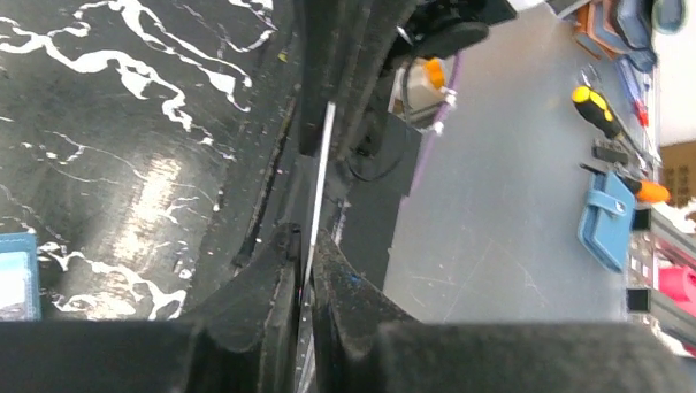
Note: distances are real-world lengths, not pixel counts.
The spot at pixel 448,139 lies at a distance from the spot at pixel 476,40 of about 15 centimeters.
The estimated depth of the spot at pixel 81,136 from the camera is 28 centimeters.
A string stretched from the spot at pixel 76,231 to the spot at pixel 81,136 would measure 6 centimeters.
